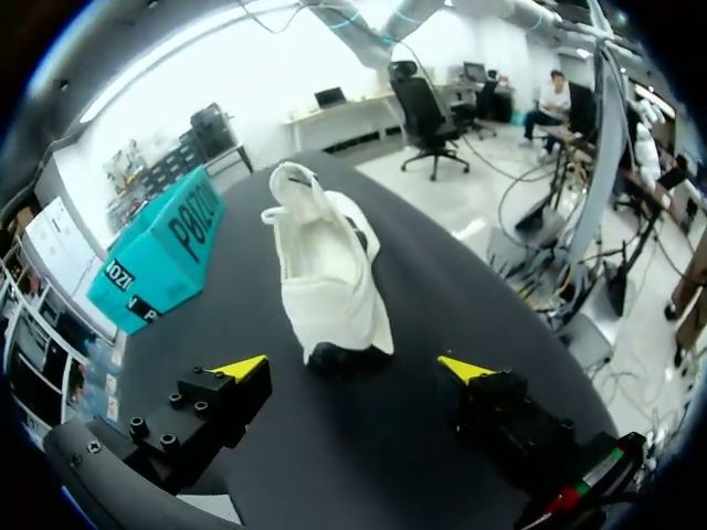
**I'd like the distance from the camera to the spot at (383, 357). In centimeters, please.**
About 22 cm from the camera.

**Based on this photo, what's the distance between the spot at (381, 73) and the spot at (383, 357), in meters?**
About 3.60 m, straight-line.

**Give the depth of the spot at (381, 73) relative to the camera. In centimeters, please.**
That's 239 cm.

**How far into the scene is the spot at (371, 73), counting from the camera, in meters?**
Roughly 2.35 m.

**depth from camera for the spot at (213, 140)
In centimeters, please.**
193 cm from the camera.

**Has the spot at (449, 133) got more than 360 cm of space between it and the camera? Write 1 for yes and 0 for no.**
0

